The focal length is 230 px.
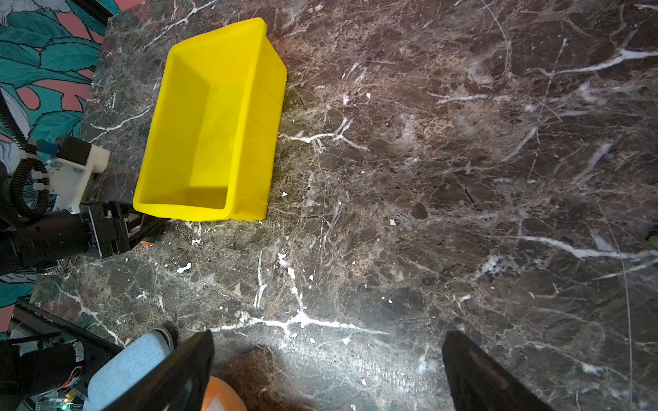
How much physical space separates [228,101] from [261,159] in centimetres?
14.2

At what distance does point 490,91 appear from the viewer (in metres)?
0.24

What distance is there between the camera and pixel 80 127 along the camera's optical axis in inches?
22.54

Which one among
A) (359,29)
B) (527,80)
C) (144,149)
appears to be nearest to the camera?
(527,80)

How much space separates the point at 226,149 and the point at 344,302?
0.887 ft

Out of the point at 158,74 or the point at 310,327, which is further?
the point at 158,74

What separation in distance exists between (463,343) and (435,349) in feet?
0.58

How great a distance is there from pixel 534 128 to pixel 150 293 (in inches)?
21.83

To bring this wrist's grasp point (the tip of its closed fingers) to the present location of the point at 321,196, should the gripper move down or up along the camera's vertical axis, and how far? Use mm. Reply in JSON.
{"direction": "up", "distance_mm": 67}

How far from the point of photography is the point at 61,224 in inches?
10.87

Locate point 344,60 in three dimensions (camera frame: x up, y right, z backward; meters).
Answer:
(0.194, 0.025, -0.317)

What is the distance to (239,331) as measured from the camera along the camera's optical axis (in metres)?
0.31

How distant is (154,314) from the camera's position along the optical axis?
370 millimetres

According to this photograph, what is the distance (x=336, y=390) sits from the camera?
0.814 ft

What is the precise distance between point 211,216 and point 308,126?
0.17 meters

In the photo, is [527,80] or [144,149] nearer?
[527,80]

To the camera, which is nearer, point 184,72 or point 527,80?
point 527,80

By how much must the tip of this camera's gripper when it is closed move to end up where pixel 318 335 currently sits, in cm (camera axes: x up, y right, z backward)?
(-8.4, -0.8, -17.1)

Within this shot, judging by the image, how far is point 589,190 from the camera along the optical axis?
0.652 feet

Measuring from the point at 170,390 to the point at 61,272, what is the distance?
676mm

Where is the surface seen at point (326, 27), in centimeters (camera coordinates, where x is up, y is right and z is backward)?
(25.3, 0.0, -33.9)

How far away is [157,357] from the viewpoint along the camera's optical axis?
31.2 cm

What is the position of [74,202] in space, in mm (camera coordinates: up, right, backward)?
(11, -344, -315)

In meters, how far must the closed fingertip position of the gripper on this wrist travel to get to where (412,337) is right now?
0.17

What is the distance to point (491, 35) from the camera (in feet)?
0.82

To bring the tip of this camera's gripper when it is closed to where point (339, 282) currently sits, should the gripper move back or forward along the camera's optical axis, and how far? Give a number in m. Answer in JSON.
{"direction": "forward", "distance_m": 0.173}

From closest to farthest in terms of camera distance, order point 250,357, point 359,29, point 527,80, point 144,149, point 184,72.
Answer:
point 527,80 < point 250,357 < point 359,29 < point 184,72 < point 144,149
